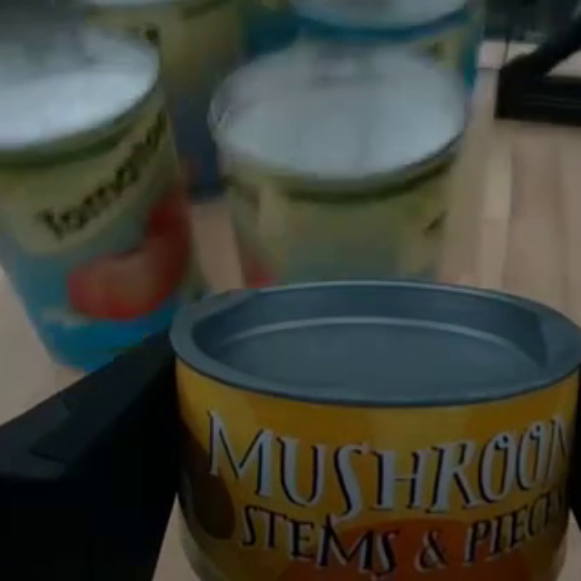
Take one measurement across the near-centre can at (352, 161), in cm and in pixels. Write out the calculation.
Actual size ≈ 6.1 cm
Opposite edges: (225, 166), (453, 158)
Apparent size = √((453 - 225)² + (166 - 158)²) = 228 px
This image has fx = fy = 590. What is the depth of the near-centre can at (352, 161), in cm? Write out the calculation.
Distance = focal length × actual size / apparent size = 590 × 6.1 / 228 = 15.8 cm
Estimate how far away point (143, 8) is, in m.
0.228
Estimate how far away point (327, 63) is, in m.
0.175
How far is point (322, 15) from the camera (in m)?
0.209
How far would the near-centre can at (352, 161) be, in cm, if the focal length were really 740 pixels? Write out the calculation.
Distance = focal length × actual size / apparent size = 740 × 6.1 / 228 = 19.8 cm
